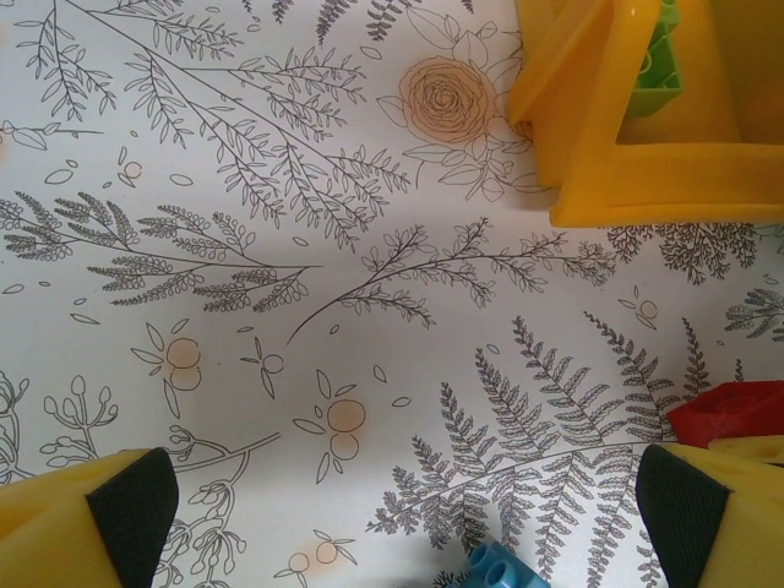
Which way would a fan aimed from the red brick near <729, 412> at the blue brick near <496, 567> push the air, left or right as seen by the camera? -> left
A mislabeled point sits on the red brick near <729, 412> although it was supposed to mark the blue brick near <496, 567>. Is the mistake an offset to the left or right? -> right
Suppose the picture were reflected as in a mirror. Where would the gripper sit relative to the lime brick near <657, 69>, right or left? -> right
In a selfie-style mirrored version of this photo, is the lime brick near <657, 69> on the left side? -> yes
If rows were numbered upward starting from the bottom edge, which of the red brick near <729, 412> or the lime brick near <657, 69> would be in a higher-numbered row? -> the lime brick
